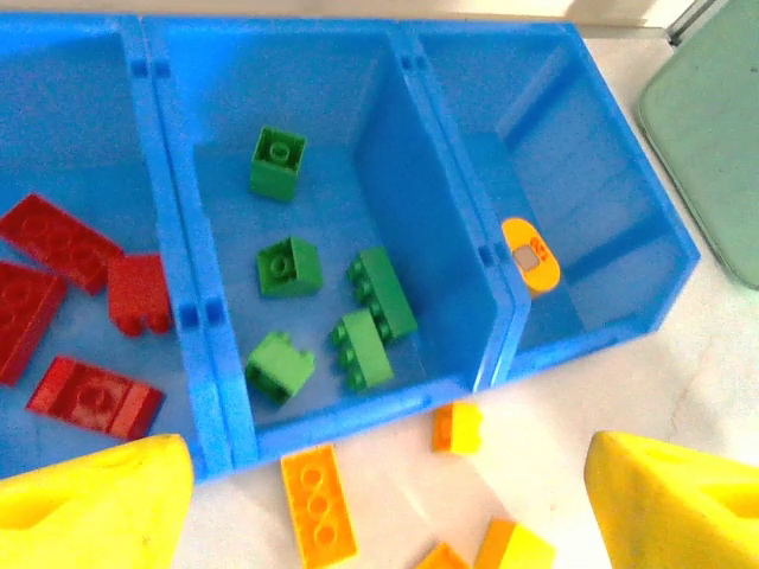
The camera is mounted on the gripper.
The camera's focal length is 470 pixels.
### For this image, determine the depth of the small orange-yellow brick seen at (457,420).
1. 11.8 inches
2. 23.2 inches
1.

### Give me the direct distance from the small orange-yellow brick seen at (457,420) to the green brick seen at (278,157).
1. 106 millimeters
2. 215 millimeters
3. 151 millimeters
2.

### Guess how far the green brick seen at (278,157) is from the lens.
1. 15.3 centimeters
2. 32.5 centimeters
2.

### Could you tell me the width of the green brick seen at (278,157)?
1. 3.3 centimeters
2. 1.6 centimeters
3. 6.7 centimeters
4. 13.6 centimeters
1.

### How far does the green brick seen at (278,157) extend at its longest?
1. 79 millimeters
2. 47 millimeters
2.

